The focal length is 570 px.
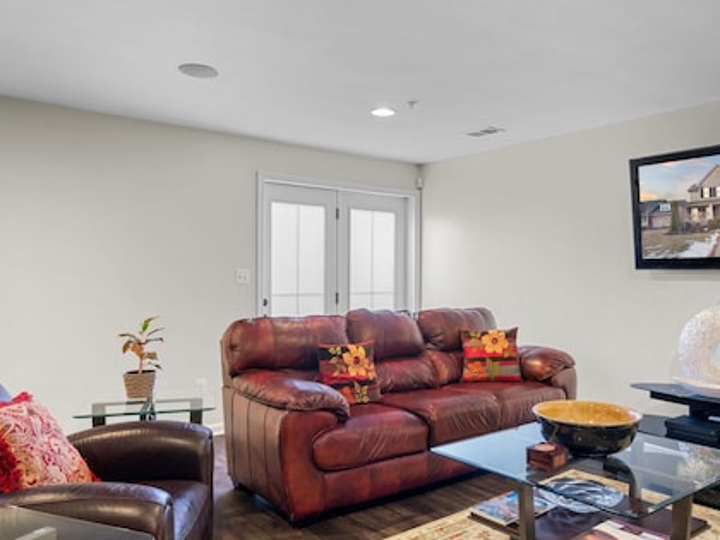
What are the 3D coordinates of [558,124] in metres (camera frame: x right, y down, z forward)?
(1.52, -1.11, 4.28)

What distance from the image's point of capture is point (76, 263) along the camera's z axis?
4126mm

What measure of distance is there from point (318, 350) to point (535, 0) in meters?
2.17

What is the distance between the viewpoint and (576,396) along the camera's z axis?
4161mm

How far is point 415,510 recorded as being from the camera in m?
2.97

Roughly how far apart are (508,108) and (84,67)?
262cm

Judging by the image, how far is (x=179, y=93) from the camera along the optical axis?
3730 millimetres

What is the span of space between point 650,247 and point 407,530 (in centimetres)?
259

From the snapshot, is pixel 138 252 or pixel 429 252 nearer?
pixel 138 252

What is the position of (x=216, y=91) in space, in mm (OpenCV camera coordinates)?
(-892, -1118, 3684)

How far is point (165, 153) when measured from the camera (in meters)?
4.50

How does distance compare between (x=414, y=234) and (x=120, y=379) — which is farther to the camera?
(x=414, y=234)

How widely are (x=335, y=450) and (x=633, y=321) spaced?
8.36 feet

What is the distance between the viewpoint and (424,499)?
3107mm

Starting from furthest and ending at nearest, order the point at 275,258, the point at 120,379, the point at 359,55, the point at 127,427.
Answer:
the point at 275,258 > the point at 120,379 > the point at 359,55 > the point at 127,427

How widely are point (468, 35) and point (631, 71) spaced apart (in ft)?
3.56

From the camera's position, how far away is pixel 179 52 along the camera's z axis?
3.04 metres

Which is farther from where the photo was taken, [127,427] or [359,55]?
[359,55]

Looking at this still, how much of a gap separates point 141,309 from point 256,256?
1017 mm

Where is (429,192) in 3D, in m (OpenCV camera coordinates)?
(0.74, -0.81, 5.96)

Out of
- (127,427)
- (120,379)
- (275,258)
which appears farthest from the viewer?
(275,258)

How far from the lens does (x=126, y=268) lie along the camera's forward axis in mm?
4321

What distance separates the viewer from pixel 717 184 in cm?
351
